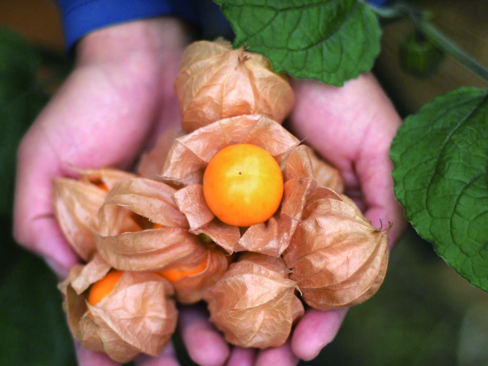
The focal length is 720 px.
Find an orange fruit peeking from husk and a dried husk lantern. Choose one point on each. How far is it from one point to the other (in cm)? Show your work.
Orange fruit peeking from husk: at (243, 185), depth ≈ 17.4 cm
Dried husk lantern: at (200, 156), depth ≈ 18.5 cm
Offset across the image ≈ 1.3 cm
Depth offset = 18.5 − 17.4 = 1.1 cm
Distance = √(offset across the image² + depth offset²) = √(1.3² + 1.1²) = 1.7 cm
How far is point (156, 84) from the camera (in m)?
0.242
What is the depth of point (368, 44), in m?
0.202
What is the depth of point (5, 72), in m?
0.262
